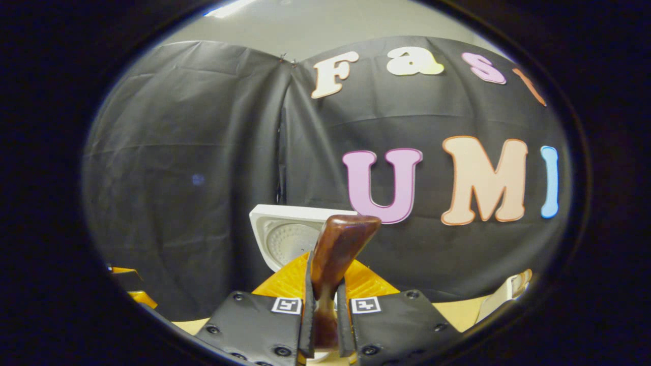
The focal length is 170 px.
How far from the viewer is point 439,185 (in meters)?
0.417

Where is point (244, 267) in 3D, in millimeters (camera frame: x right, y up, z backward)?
(-452, -503, -715)

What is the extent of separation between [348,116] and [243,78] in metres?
0.831

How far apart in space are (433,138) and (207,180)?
910 millimetres

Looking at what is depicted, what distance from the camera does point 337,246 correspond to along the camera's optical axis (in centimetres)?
7.5

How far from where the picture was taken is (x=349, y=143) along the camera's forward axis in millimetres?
572

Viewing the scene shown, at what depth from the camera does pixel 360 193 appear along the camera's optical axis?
1.884 ft

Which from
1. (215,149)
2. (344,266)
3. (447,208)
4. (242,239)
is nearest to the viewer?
(344,266)

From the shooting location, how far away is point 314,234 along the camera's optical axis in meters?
0.303

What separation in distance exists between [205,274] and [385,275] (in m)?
0.811

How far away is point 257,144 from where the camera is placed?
2.506 ft

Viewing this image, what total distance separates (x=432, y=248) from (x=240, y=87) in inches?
52.15

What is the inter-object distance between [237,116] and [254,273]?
1.024 meters

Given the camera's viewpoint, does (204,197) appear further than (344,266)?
Yes

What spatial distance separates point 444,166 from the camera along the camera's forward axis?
40.4 cm

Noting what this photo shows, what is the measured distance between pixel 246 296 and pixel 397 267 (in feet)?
1.931

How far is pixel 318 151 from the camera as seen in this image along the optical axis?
2.087 ft

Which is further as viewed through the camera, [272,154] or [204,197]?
[272,154]

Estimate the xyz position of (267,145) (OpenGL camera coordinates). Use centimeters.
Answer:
(-29.1, 23.8, -74.9)

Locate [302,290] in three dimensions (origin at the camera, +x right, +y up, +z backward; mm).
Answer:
(-14, -71, -80)

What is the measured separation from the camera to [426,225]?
1.441ft

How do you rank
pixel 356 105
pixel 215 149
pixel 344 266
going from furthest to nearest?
pixel 215 149 > pixel 356 105 > pixel 344 266

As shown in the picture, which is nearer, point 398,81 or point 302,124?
point 398,81
